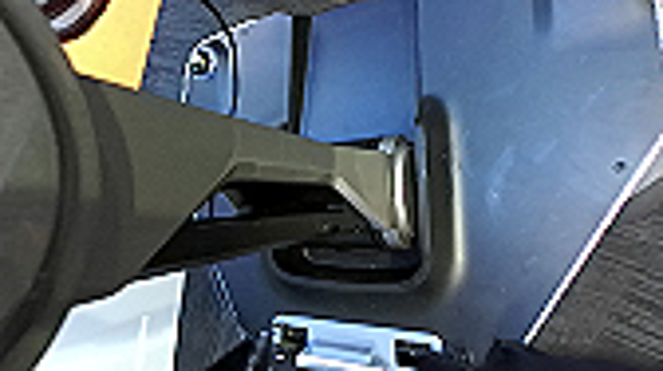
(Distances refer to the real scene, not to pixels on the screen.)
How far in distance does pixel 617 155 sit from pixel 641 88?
2.70 inches

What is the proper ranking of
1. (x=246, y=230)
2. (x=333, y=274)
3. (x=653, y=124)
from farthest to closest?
(x=333, y=274) → (x=653, y=124) → (x=246, y=230)

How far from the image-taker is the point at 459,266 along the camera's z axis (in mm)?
381

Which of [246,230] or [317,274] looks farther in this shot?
[317,274]

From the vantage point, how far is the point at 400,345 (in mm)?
403

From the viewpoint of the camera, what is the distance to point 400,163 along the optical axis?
1.147ft

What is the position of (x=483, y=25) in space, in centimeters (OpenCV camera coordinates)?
(19.1, -19.3, 40.6)

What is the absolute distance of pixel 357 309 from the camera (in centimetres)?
42.5

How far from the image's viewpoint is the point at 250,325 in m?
0.494

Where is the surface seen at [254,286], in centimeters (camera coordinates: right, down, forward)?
(-9.8, 14.2, 50.0)

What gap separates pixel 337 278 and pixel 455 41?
1.071 feet

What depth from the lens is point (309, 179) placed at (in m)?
0.246

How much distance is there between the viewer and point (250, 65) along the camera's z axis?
56.8cm

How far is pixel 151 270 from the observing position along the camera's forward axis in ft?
0.461

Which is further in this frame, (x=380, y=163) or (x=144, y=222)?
(x=380, y=163)

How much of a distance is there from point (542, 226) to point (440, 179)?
113mm

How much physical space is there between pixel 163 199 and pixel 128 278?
3.1 cm

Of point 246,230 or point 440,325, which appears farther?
point 440,325

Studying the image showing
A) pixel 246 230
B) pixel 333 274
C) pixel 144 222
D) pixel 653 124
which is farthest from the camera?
pixel 333 274

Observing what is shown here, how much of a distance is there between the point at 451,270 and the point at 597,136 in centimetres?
19.9

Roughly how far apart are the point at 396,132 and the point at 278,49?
23.7cm

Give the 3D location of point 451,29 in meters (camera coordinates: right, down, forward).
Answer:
(0.160, -0.196, 0.422)

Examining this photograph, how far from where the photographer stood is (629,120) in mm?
331
